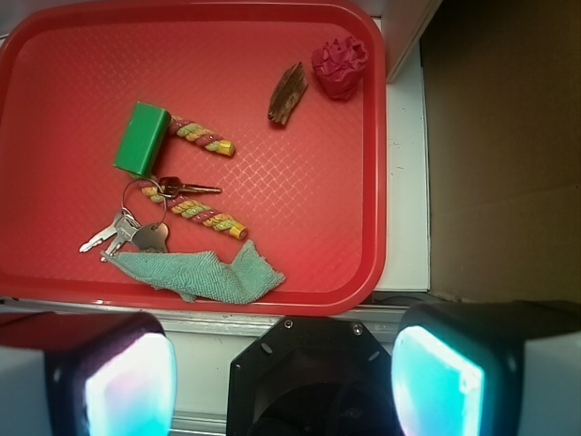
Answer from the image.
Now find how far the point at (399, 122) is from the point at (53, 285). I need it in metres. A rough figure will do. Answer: 0.37 m.
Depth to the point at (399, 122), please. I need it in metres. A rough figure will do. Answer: 0.31 m.
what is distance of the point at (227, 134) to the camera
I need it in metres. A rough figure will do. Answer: 0.30 m.
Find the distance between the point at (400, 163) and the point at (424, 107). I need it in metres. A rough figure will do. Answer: 0.06 m.
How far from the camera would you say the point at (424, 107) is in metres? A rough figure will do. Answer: 0.31 m.
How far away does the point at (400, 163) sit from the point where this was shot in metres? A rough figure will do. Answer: 0.31 m.
